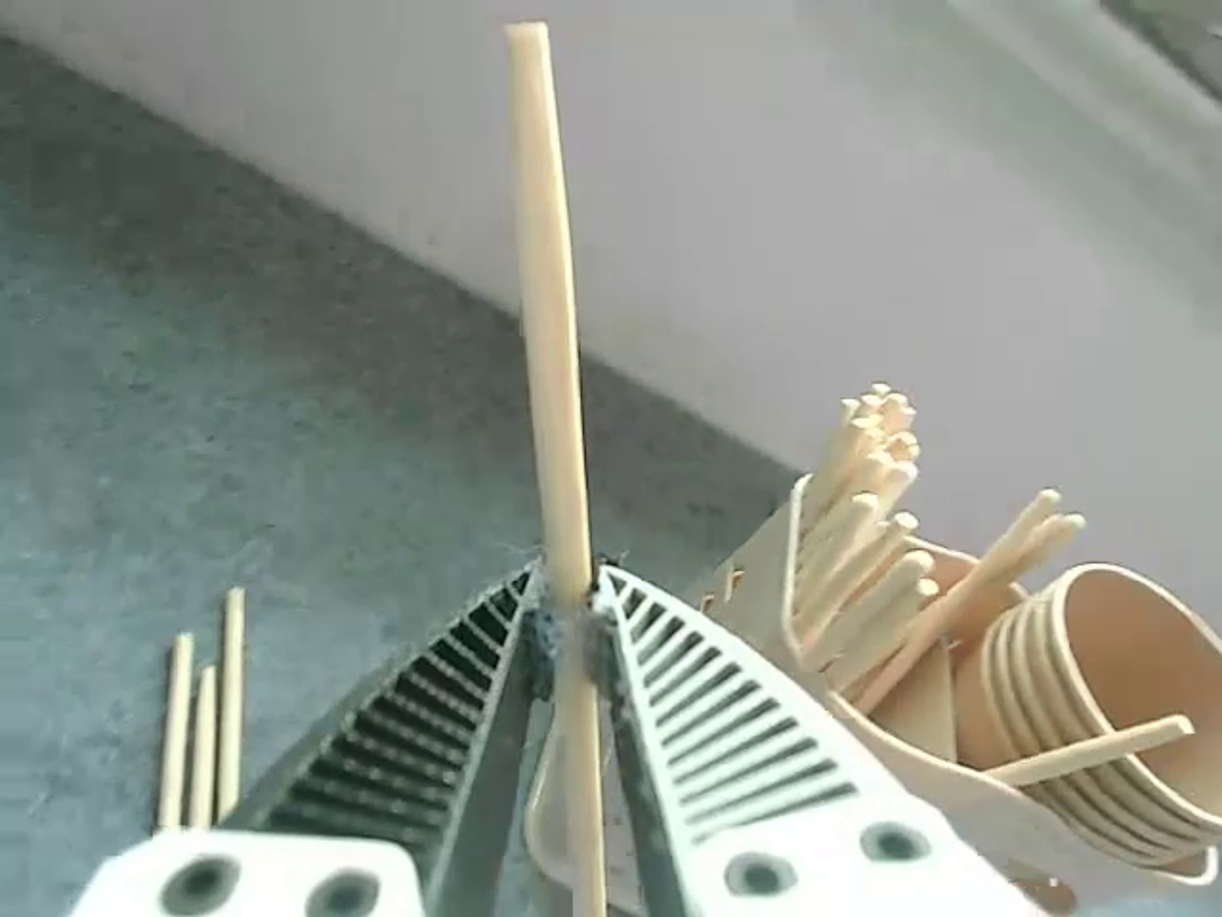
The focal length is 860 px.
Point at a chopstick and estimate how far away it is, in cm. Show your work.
Location: (1100, 749)
Endpoints: (998, 781), (1190, 722)
Span in the image = √((1190 − 998)² + (781 − 722)²) = 201 px
Real span ≈ 4.6 cm
Depth = focal length × real span ÷ span in the image = 860 × 4.6 ÷ 201 = 19.7 cm
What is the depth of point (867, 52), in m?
0.37
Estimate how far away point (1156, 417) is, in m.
0.46
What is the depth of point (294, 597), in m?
0.32
